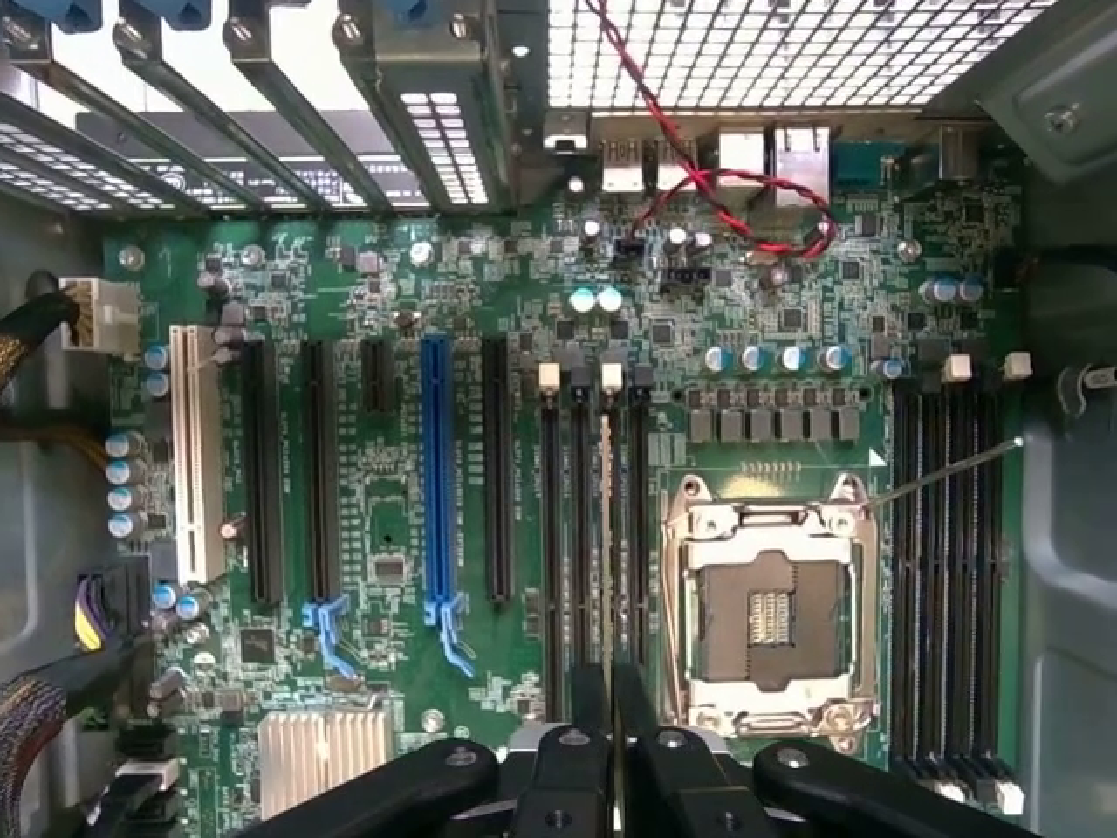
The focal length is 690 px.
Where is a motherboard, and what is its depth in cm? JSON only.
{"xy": [440, 463], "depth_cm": 23.6}
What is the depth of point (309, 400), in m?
0.235
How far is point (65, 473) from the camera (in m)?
0.224
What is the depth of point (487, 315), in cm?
24.1
